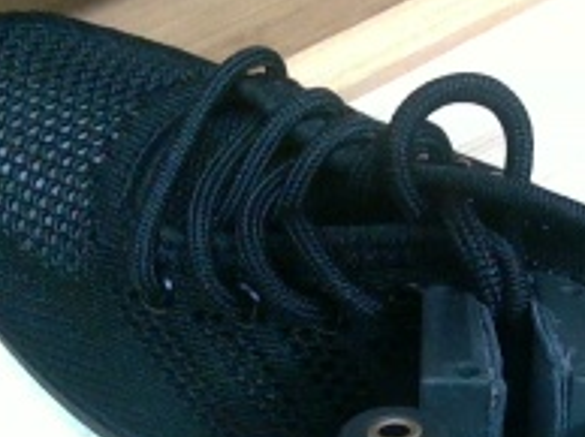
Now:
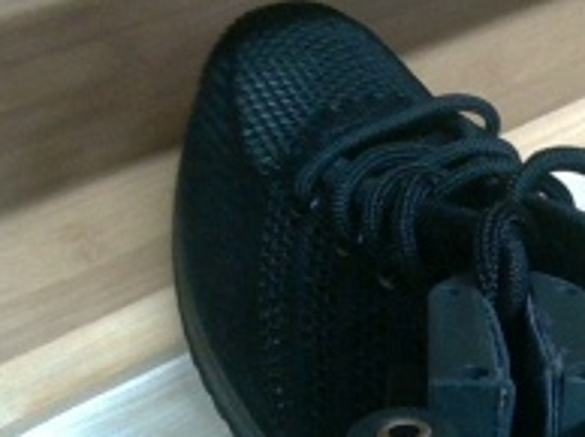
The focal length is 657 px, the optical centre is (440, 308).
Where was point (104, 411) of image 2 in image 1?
hidden
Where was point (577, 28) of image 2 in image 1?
out of view
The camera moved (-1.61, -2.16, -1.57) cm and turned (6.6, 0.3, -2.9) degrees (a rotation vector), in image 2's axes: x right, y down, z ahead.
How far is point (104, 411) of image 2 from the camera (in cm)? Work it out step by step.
Same point in image 1: hidden, so can't triangulate
Depth by eye ~ 21.2 cm
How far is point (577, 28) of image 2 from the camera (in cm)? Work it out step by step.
Same point in image 1: out of view, so can't triangulate
Depth by eye ~ 30.8 cm
